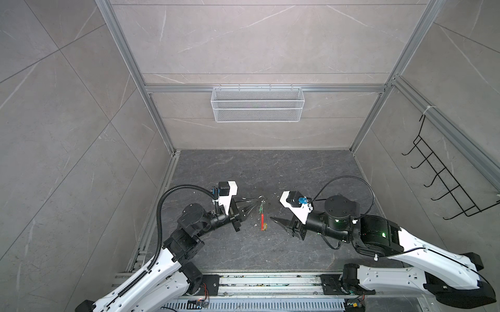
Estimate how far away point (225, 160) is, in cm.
116.8
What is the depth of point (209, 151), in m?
1.22
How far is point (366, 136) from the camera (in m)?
1.16
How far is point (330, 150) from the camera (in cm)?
123.0
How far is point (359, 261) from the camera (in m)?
0.82
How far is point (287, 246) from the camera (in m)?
0.85
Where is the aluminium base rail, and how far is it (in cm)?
(231, 284), 76.5 cm
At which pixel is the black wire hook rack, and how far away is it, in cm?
(431, 159), 73.4 cm
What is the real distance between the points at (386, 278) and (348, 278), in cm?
12.9
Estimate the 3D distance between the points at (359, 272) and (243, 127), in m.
0.88
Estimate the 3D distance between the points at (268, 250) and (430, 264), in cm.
56.0
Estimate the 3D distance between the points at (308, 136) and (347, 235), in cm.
83.5
